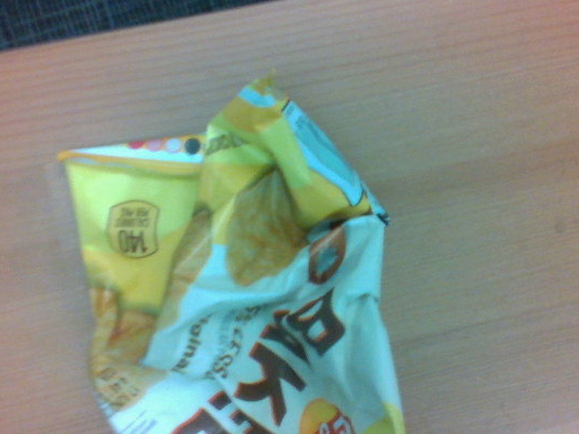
Find out if the spot at pixel (145, 113) is farther than 10 centimetres from the camera
Reply YES or NO.
YES.

distance camera the spot at pixel (450, 90)
A rough figure will do. Say it as you would aloud.
Twenty-three centimetres.

Give the 3D distance separating the spot at pixel (282, 81) and the spot at pixel (118, 210). A rough figure will do. Say it as you would aloud.
Seven centimetres.

